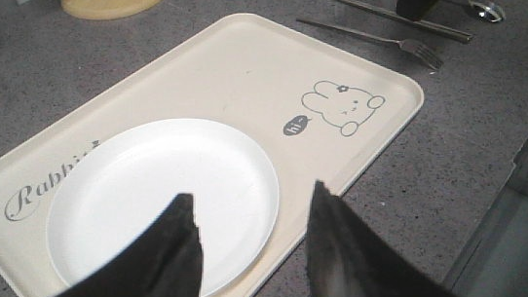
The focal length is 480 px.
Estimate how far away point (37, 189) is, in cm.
42.3
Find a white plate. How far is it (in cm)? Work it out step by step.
Pixel: (124, 183)
Edge pixels: (55, 193), (276, 216)
Size in the image = √((276 - 55)² + (216 - 193)²) = 222 px
True size ≈ 18.1 cm
Depth = focal length · true size / size in the image = 480 · 18.1 / 222 = 39.1 cm
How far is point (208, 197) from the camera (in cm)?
39.9
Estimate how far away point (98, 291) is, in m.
0.074
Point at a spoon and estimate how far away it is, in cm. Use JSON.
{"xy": [487, 10], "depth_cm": 57.5}
